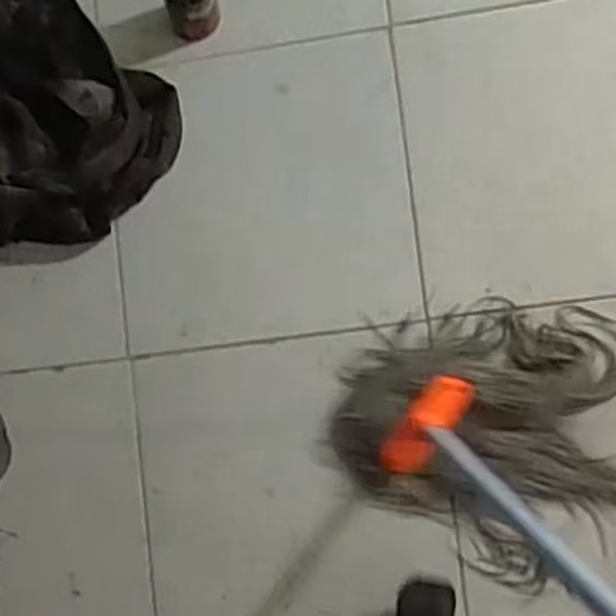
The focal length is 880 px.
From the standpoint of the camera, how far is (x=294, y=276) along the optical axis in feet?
3.97

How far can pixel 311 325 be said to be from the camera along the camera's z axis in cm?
120.3

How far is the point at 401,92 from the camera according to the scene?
1241 mm

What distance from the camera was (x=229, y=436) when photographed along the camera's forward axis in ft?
3.88

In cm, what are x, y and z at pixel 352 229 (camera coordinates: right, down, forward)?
(5.5, -10.2, 121.9)

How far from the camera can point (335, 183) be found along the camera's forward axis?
48.24 inches

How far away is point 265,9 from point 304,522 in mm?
714

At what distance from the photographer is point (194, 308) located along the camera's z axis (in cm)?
120.6

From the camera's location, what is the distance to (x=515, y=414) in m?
1.15

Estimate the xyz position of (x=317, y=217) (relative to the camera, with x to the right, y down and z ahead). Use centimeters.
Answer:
(0.8, -11.9, 122.2)

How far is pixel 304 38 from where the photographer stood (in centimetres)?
125.8

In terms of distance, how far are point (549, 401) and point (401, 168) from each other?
0.36 metres

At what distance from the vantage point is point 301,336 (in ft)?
3.94

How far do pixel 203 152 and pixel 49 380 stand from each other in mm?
384

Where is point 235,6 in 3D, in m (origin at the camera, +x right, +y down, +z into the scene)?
(-0.108, -0.421, 1.284)

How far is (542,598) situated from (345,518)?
263mm

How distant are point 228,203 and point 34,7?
15.99 inches
